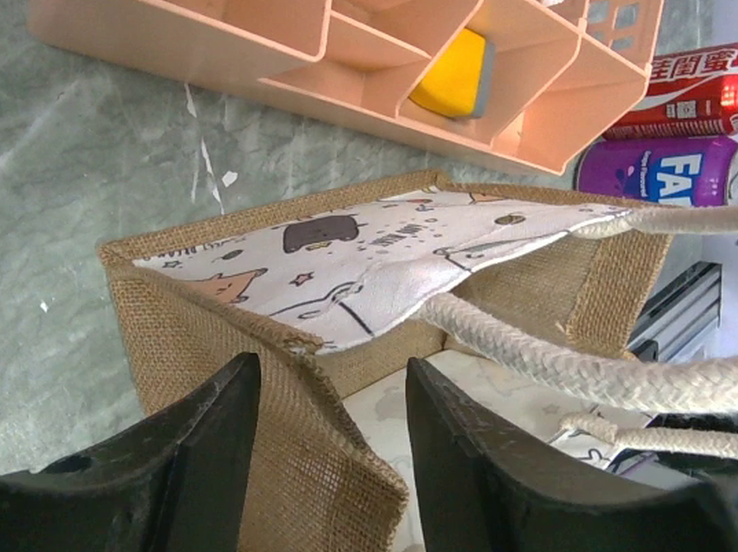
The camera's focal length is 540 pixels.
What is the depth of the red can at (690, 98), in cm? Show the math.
Real span: about 6.0 cm
Edge pixels: (689, 51), (692, 135)
Span in the image = sqrt((692 - 689)^2 + (135 - 51)^2) = 84 px
Depth = focal length * real span / span in the image = 540 * 6.0 / 84 = 38.6 cm
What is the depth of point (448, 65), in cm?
28.4
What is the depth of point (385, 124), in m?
0.287
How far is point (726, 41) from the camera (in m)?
0.597
